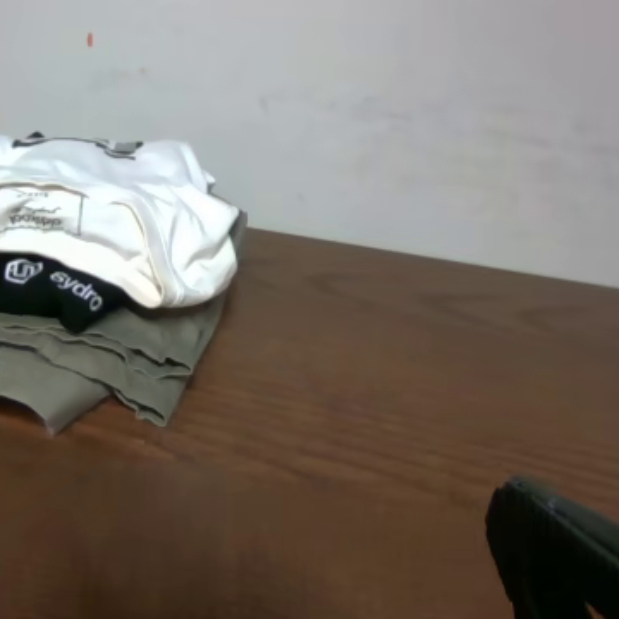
<question>The cream-white knit at (x=81, y=217) — how far ahead of the fingertips along the approach axis? I need it in cm. No need to be exact.</question>
<answer>roughly 26 cm</answer>
<question>Can you see if the cream-white knit at (x=81, y=217) is left of the fingertips? Write 1 for yes and 0 for no.</question>
<answer>1</answer>
